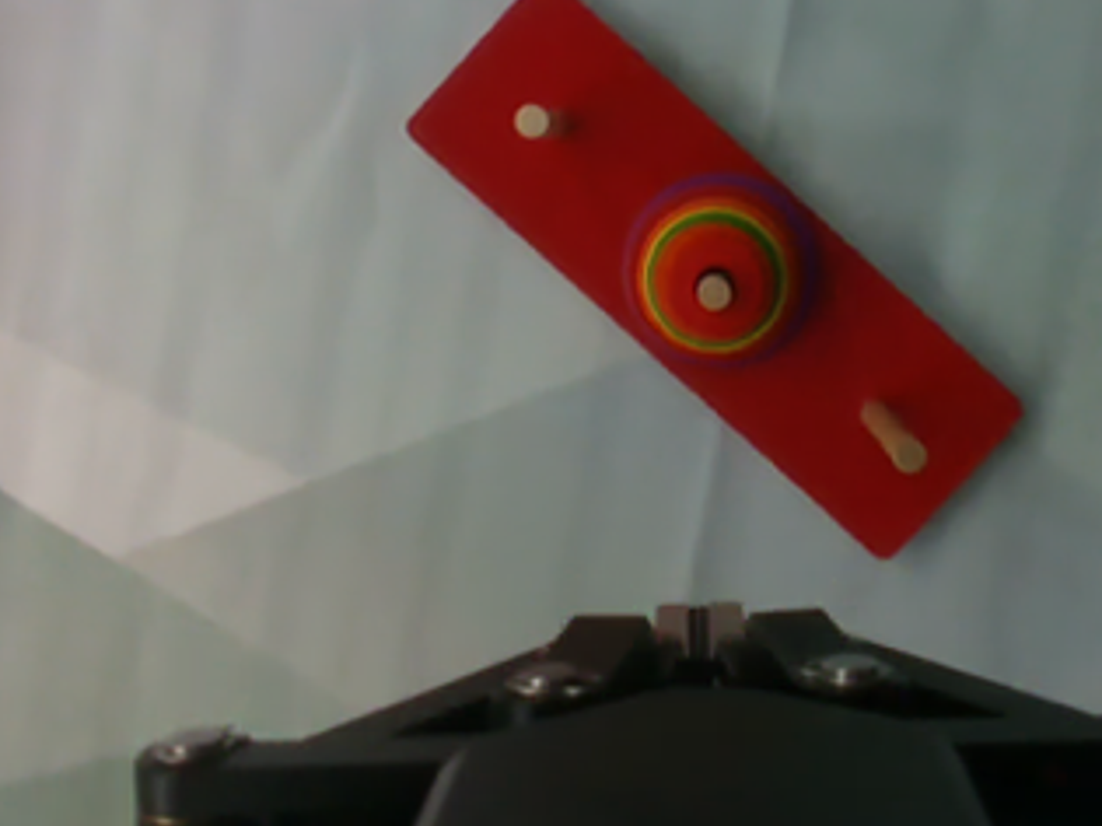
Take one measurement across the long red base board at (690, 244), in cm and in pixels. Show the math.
Real span ≈ 17.8 cm
Opposite edges: (473, 48), (956, 484)
Span in pixels = √((956 - 473)² + (484 - 48)²) = 651 px
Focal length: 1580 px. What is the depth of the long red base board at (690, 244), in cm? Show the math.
Distance from the camera = focal length · real span / span in pixels = 1580 · 17.8 / 651 = 43.2 cm
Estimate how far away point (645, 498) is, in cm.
44.2
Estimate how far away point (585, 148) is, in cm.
42.6
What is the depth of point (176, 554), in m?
0.441
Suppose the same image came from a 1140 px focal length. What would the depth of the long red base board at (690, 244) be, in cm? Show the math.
Distance from the camera = focal length · real span / span in pixels = 1140 · 17.8 / 651 = 31.2 cm
